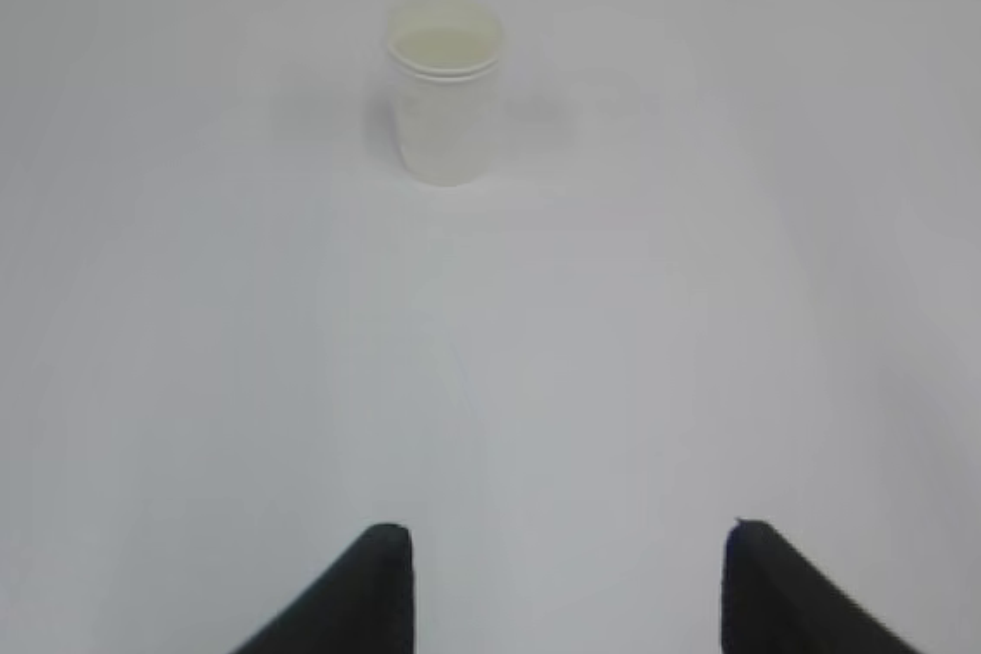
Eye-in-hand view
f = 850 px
Question: Does the cup at (447, 87) lie closer than 20 cm to the tips of the claw?
Answer: no

